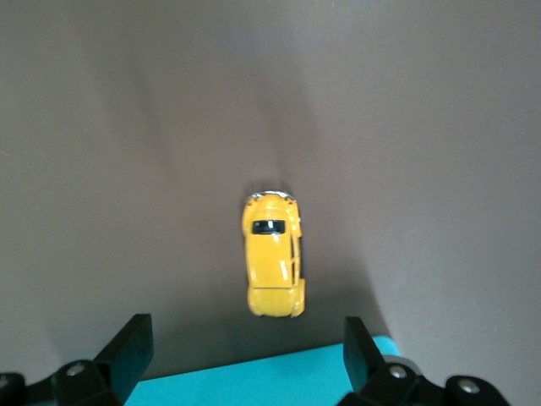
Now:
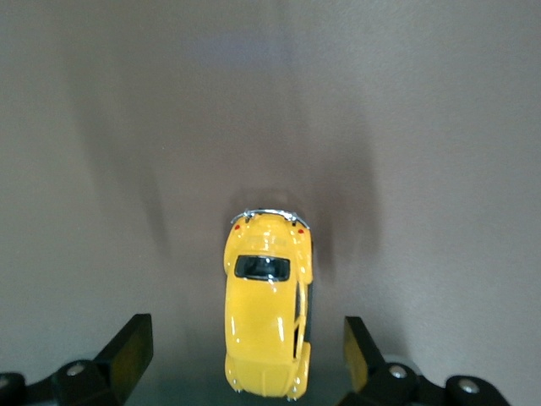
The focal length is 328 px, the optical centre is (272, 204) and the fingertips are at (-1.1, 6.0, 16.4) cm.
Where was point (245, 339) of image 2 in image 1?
[260, 273]
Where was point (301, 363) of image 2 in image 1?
[299, 291]
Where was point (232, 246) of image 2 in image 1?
[247, 216]
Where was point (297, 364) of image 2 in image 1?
[296, 291]
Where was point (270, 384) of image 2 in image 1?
[279, 307]
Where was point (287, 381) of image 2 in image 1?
[290, 302]
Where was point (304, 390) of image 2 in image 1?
[303, 309]
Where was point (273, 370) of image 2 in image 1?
[280, 295]
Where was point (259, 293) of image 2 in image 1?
[266, 242]
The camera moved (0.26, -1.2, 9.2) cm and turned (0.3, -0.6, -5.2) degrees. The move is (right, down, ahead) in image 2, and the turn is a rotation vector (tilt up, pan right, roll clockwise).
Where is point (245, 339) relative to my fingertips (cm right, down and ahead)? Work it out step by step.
Same point in image 1: (260, 273)
Lens distortion: small
Corrected for the turn = (260, 273) rotated by (-0.3, 0.6, 5.2) degrees = (257, 274)
Parallax in y = 274 - 339 = -65 px
Pixels from centre = 274 - 204 = 70 px
Depth = (focal length * move down - pixels from centre * move ahead) / parallax = (328 * (-1.2) - 70 * 9.2) / (-65) = (-393.6 - 644) / (-65) = -1037.6 / (-65) = 16.0 cm
Right of the camera = (x - centre x) * depth / focal length = (245 - 272) * 16.0 / 328 = -1.3 cm
Down from the camera = (y - centre y) * depth / focal length = (339 - 204) * 16.0 / 328 = 6.6 cm
From the fingertips = (right, down, depth) - fingertips = (-1.3, 6.6, 16.0) - (-1.1, 6.0, 16.4) = (-0.2, 0.6, -0.4) cm
Would the fingertips close on that exact spot? yes
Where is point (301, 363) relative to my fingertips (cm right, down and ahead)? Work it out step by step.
Same point in image 1: (299, 291)
Lens distortion: small
Corrected for the turn = (299, 291) rotated by (-0.3, 0.6, 5.2) degrees = (294, 295)
Parallax in y = 295 - 363 = -68 px
Pixels from centre = 295 - 204 = 91 px
Depth = (focal length * move down - pixels from centre * move ahead) / parallax = (328 * (-1.2) - 91 * 9.2) / (-68) = (-393.6 - 837.2) / (-68) = -1230.8 / (-68) = 18.1 cm
Right of the camera = (x - centre x) * depth / focal length = (301 - 272) * 18.1 / 328 = 1.6 cm
Down from the camera = (y - centre y) * depth / focal length = (363 - 204) * 18.1 / 328 = 8.8 cm
From the fingertips = (right, down, depth) - fingertips = (1.6, 8.8, 18.1) - (-1.1, 6.0, 16.4) = (2.7, 2.8, 1.7) cm
Would the fingertips close on that exact spot? no
